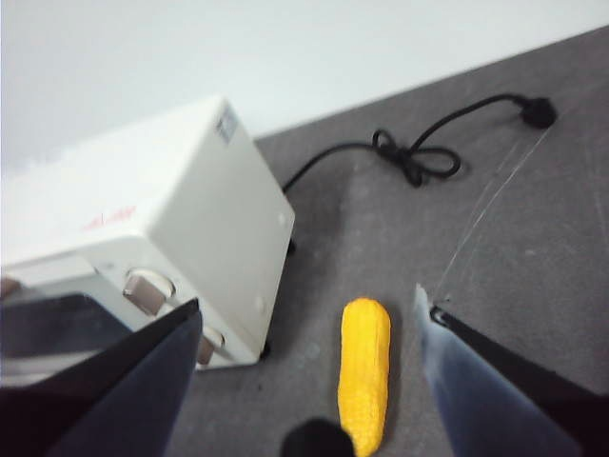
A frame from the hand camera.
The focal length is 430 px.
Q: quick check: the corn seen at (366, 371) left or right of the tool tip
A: right
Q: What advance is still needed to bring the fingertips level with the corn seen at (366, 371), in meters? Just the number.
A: 0.158
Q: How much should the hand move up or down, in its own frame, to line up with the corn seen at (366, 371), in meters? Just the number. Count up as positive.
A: -0.156
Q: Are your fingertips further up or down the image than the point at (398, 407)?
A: up
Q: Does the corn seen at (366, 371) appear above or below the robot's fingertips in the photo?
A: below
